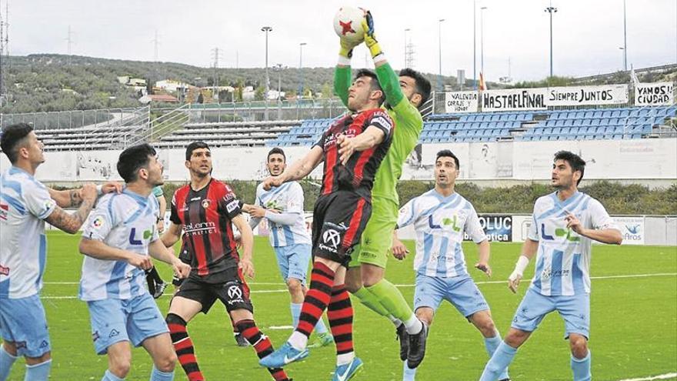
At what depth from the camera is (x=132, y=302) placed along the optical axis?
987 cm

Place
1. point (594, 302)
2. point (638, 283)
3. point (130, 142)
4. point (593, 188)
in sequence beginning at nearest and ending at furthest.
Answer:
point (594, 302)
point (638, 283)
point (593, 188)
point (130, 142)

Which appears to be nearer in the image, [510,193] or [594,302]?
[594,302]

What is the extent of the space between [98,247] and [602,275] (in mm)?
23114

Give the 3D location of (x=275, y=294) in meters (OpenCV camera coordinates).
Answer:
(-1.45, 2.40, 24.92)

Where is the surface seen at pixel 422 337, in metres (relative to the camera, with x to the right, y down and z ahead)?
(0.79, 1.38, 10.18)

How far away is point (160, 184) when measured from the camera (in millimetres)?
10430

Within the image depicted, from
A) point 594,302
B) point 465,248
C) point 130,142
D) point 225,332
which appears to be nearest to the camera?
point 225,332

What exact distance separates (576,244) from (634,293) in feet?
47.7

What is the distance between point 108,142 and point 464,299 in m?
61.7

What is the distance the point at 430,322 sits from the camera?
40.8 feet

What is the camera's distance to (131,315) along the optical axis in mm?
9875

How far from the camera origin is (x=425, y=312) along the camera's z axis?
1231 centimetres

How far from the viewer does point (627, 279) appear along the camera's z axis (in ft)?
95.3

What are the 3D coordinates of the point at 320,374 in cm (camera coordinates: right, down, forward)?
(-23, 229, 1346)

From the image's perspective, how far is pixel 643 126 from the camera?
5619 centimetres

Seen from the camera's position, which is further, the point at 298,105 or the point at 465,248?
the point at 298,105

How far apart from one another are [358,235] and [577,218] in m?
3.12

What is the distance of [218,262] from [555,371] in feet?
16.4

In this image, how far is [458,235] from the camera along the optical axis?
42.7ft

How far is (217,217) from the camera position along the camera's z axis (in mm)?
11492

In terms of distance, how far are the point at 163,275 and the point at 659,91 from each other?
1508 inches

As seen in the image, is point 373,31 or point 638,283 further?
point 638,283
